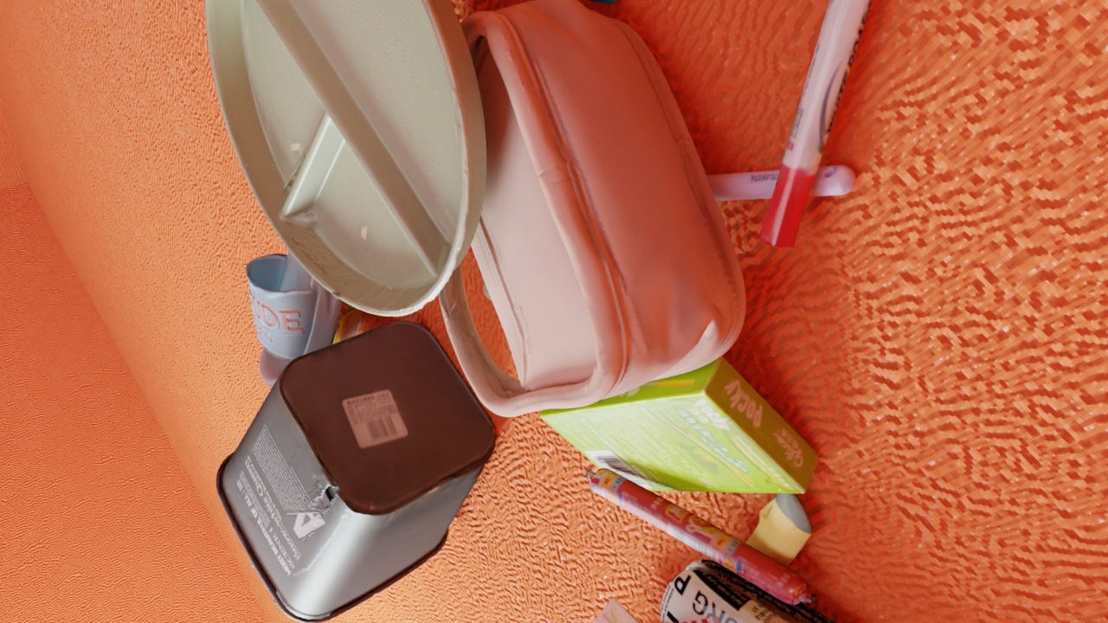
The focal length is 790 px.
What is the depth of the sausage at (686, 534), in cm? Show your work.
Opposite edges: (589, 471), (812, 599)
True span ≈ 15.3 cm
Span in the image = √((812 - 589)² + (599 - 471)²) = 257 px
Distance from the camera = focal length × true span / span in the image = 790 × 15.3 / 257 = 47.0 cm
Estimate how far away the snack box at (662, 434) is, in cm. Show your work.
Opposite edges: (544, 422), (792, 427)
True span ≈ 14.4 cm
Span in the image = √((792 - 544)² + (427 - 422)²) = 248 px
Distance from the camera = focal length × true span / span in the image = 790 × 14.4 / 248 = 45.9 cm
